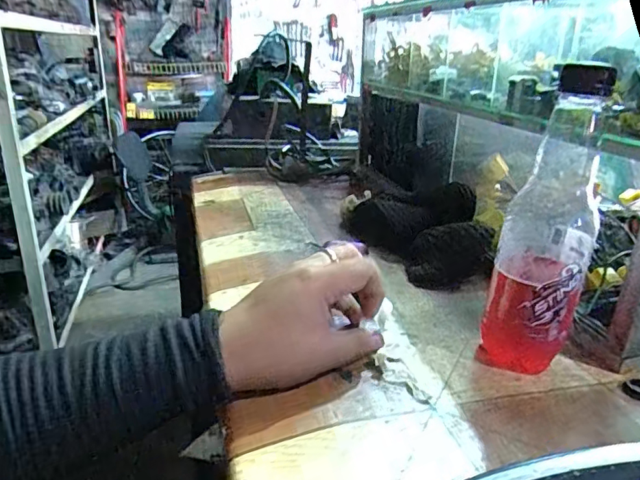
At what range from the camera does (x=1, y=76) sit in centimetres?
135.7

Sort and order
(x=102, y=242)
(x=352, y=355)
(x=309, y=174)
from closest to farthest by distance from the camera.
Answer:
(x=352, y=355) → (x=309, y=174) → (x=102, y=242)

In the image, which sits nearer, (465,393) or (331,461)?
(331,461)

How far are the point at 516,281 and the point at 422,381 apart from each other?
0.290 ft

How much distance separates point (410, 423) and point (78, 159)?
7.660 ft

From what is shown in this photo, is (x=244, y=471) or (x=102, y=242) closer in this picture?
(x=244, y=471)

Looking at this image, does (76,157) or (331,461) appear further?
(76,157)

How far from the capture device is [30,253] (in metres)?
1.439

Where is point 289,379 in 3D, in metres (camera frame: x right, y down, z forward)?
(-0.019, 0.087, 0.311)

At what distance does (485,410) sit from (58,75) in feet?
8.698

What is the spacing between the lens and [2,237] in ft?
4.814

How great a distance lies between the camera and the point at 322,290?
0.310 meters

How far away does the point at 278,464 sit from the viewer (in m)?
0.262

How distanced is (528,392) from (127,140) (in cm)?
242.8

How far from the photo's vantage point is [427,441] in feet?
0.905

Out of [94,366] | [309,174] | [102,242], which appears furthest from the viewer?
[102,242]

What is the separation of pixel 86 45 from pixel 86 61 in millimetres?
76

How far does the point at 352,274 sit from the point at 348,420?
86 mm

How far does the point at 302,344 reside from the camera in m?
0.307

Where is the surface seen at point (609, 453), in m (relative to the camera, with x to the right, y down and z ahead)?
(0.113, 0.083, 0.194)

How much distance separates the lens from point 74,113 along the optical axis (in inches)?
75.56

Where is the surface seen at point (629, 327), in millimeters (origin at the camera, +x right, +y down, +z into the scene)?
(211, 60, 340)

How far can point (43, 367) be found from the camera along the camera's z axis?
11.39 inches
